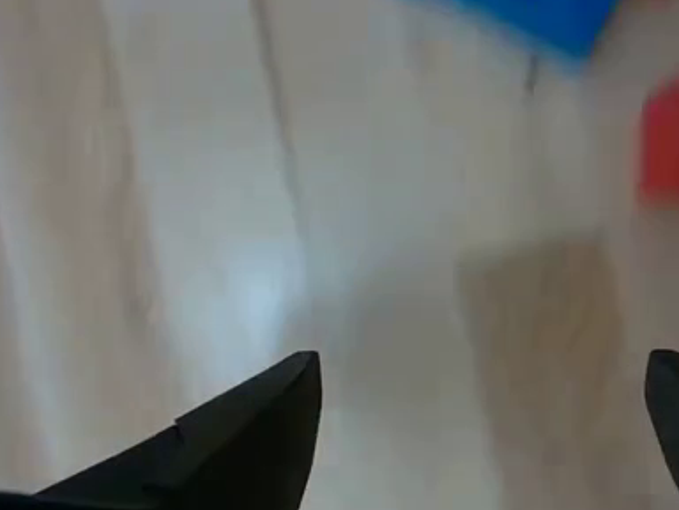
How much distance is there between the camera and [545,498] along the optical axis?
6.49 inches

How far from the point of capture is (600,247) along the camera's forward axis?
0.16m

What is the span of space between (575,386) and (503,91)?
0.303 feet

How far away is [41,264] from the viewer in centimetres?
18.7

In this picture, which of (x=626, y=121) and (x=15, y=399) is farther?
(x=15, y=399)

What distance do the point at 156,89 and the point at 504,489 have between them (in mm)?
160

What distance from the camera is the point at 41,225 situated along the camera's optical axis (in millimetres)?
188

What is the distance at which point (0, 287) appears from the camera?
0.620 ft

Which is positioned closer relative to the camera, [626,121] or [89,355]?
[626,121]

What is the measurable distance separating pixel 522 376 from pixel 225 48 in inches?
5.23

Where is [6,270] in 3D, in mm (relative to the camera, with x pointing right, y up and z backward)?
(-99, -5, -189)

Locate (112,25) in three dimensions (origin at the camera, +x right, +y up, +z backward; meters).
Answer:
(-0.066, 0.068, -0.185)

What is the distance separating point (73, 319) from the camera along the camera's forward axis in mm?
186

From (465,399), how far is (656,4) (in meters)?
0.13

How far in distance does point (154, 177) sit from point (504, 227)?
0.348 ft

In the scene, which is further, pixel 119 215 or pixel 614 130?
pixel 119 215

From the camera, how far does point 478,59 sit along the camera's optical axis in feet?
0.56

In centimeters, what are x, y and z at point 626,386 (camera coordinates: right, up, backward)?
(8.7, -4.0, -16.2)

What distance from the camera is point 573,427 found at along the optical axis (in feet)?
0.54

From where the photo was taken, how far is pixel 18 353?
7.41 inches
